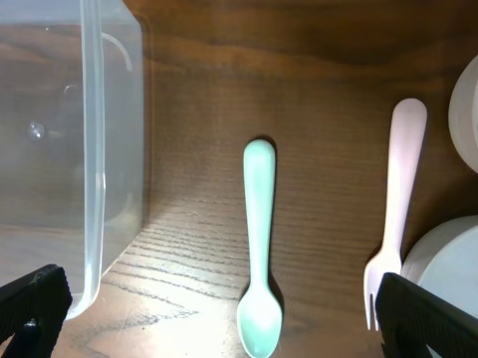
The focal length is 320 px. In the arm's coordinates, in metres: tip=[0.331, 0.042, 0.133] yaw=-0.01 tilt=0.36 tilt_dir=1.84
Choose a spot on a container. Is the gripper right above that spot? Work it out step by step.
Container: pixel (23, 71)
Spot straight below the gripper: (239, 208)
Offset right in the image ≈ -0.166 m
Offset up in the image ≈ 0.104 m
Image right, in the arm's axes = (cos(yaw), sin(yaw)) = (cos(-0.01), sin(-0.01)) = (1.000, -0.010)
Image up, in the arm's axes = (-sin(yaw), cos(yaw)) = (0.010, 1.000)
Move = offset right × image right + offset up × image up = -0.166 × (1.000, -0.010) + 0.104 × (0.010, 1.000) = (-0.165, 0.106) m
Goal = tip + move = (0.331, 0.042) + (-0.165, 0.106) = (0.166, 0.148) m
Distance to move = √((-0.165)² + 0.106²) = 0.196 m
Lined up (within 0.02 m)? 0.196 ≥ 0.02, so no
